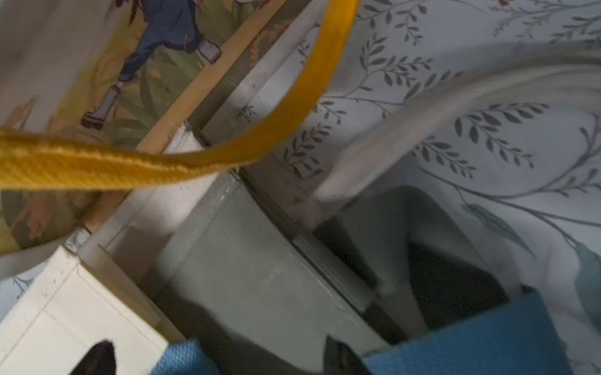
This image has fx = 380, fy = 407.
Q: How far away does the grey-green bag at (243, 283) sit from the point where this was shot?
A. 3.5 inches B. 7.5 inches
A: B.
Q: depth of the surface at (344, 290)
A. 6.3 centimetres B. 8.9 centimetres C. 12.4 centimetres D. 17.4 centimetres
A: D.
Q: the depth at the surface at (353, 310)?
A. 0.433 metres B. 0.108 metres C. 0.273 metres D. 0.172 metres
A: D.
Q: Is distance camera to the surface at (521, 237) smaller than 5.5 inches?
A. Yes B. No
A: B.
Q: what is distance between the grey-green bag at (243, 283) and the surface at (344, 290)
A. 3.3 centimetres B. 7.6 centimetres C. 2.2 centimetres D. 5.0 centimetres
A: D.
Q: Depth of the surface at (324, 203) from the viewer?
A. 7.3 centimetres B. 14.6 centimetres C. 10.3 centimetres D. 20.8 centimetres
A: D.
